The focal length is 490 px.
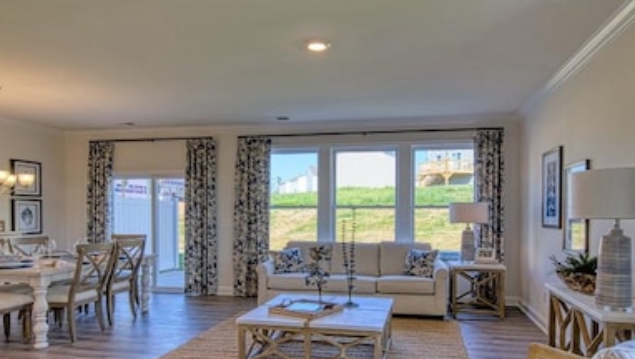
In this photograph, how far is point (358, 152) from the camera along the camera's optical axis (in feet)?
23.4

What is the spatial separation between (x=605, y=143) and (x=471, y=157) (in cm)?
328

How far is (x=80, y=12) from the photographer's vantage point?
10.5 ft

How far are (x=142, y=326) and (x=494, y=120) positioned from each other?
510 cm

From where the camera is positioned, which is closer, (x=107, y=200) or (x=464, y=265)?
(x=464, y=265)

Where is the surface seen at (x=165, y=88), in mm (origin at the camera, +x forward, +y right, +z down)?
(5220, -1569, -921)

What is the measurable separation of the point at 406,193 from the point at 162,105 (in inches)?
135

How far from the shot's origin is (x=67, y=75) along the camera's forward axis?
15.3 feet

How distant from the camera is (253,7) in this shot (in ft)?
10.3

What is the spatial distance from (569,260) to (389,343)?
178 cm

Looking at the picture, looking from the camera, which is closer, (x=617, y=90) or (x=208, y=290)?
(x=617, y=90)

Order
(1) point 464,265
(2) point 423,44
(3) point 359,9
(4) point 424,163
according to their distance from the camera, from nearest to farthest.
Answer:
1. (3) point 359,9
2. (2) point 423,44
3. (1) point 464,265
4. (4) point 424,163

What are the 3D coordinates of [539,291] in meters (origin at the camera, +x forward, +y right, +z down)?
(5.46, 2.52, 1.28)

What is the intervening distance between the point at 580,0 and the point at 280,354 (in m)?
3.13

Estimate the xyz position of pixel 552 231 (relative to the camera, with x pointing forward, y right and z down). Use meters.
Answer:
(4.92, 2.38, 0.54)

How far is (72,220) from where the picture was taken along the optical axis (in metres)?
7.96

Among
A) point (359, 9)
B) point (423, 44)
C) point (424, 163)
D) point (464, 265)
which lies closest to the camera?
point (359, 9)

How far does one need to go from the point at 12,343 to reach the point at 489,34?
4937 mm

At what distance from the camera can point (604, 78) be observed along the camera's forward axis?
366 centimetres

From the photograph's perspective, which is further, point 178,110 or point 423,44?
point 178,110

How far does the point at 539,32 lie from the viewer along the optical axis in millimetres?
3578

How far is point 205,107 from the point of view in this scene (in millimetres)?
6125

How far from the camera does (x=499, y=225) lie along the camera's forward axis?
6476mm
